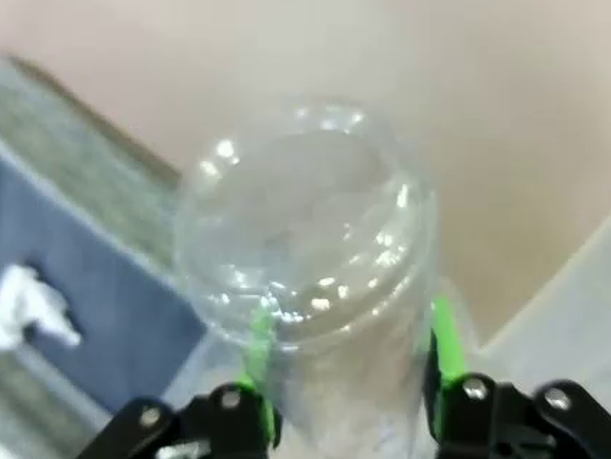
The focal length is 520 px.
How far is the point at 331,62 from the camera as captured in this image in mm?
277

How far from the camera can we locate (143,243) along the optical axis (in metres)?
0.242

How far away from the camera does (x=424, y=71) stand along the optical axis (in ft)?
0.879

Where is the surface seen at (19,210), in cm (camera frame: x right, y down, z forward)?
(-20.4, -1.1, 33.7)

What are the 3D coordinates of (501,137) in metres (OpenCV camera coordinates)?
(0.106, -0.049, 0.269)

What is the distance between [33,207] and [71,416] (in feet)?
0.542

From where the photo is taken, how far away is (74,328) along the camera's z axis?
35.5cm

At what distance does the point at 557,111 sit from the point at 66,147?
0.269 meters

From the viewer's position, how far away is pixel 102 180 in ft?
0.863

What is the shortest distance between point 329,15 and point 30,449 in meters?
0.357

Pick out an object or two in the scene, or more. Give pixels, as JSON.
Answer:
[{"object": "clear plastic cup", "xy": [305, 219]}]

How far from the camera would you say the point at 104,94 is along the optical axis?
308 mm

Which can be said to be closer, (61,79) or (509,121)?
(509,121)

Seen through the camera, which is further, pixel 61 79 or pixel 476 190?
pixel 61 79

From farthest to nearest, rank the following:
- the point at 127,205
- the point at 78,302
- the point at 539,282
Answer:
1. the point at 78,302
2. the point at 539,282
3. the point at 127,205

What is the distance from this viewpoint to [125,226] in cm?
24.4

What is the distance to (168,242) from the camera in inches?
10.10

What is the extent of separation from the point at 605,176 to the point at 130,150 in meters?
0.279
